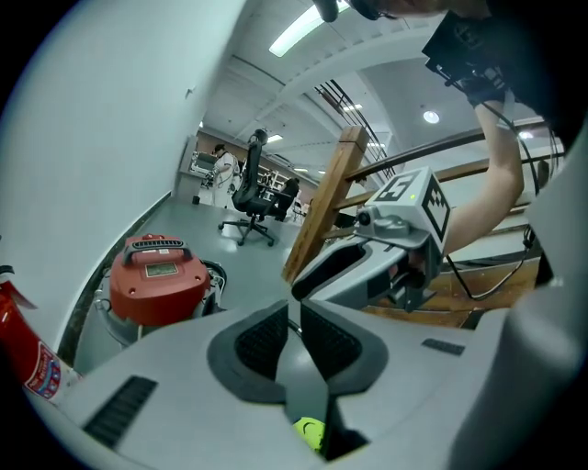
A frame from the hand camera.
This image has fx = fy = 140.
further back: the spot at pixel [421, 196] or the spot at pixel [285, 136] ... the spot at pixel [285, 136]
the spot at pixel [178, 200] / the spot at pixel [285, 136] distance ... 3.8 m
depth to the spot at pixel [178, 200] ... 1.8 m
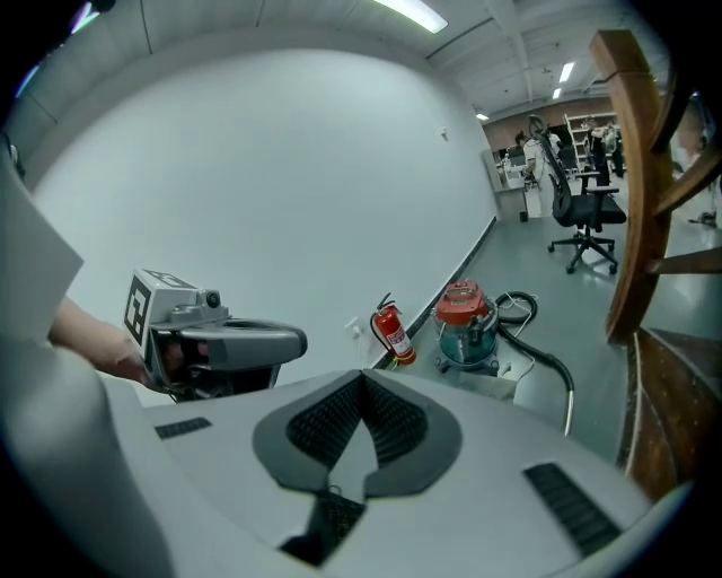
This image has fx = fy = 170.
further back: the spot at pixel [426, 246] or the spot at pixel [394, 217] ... the spot at pixel [426, 246]
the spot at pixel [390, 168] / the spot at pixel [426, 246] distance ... 0.6 m
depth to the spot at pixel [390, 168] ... 1.0 m
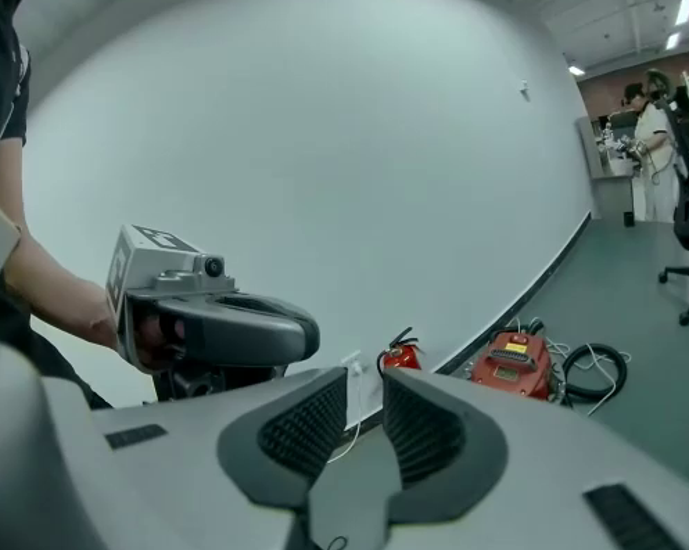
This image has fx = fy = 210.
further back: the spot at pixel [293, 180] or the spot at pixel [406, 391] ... the spot at pixel [293, 180]
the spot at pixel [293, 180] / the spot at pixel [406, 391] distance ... 0.7 m
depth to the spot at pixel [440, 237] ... 0.8 m
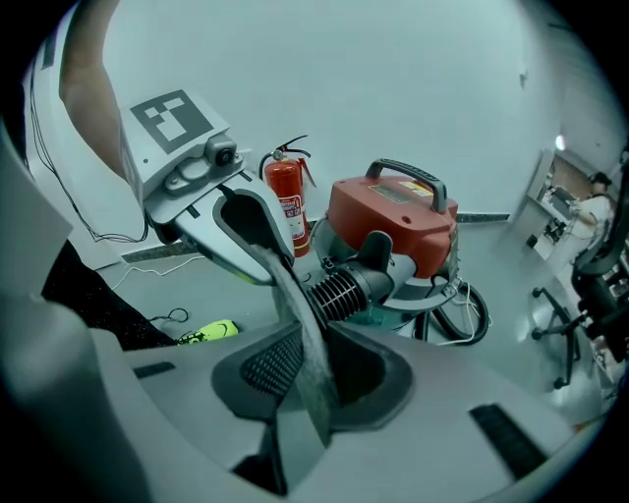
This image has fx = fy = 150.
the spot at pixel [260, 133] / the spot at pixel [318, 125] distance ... 0.2 m
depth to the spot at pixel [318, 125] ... 0.4 m
